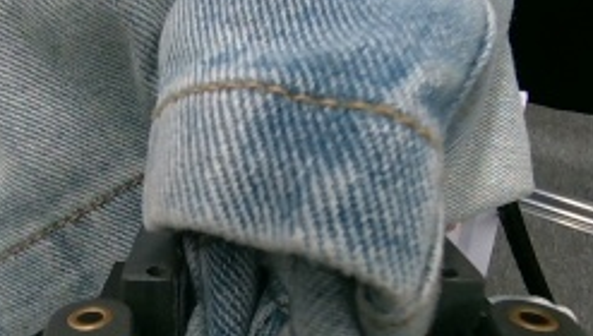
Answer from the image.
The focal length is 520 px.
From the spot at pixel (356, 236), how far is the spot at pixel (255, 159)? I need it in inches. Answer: 0.6 inches
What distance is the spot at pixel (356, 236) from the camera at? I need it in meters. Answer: 0.065 meters
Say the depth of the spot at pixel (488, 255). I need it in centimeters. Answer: 29.2 centimeters
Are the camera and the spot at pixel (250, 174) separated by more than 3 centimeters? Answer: yep
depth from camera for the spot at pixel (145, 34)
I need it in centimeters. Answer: 8.9 centimeters
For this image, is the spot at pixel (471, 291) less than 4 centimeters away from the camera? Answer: nope
